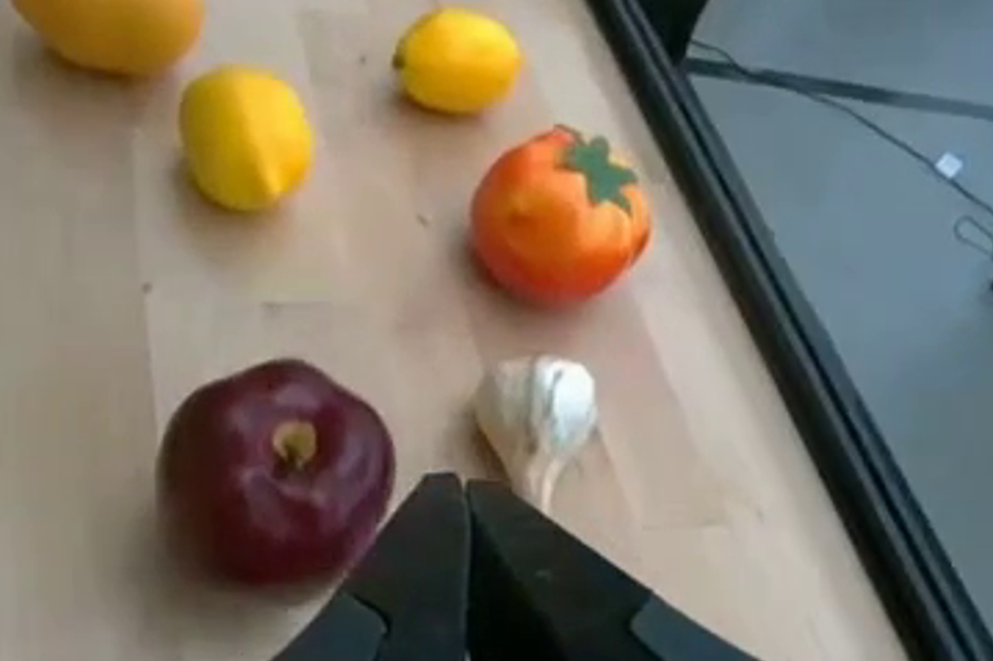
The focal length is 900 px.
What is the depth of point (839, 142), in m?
2.33
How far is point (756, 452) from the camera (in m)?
0.42
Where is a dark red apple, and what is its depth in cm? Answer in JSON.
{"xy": [275, 443], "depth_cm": 25.1}
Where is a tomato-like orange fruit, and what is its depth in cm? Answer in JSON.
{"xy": [562, 214], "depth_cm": 37.8}
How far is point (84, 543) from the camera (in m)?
0.30
